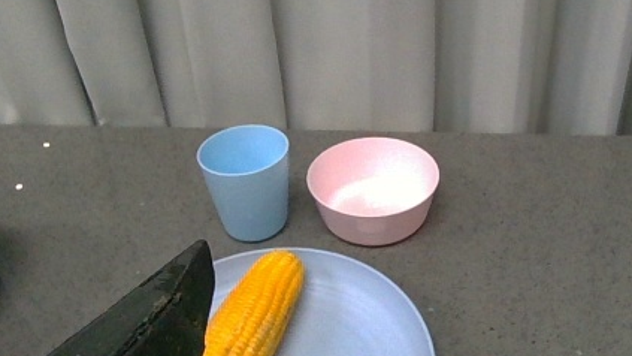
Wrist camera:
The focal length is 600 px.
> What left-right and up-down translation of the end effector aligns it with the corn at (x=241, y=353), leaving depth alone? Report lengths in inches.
4.2 inches left, 9.6 inches down.
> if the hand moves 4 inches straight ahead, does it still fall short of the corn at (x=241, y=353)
Yep.
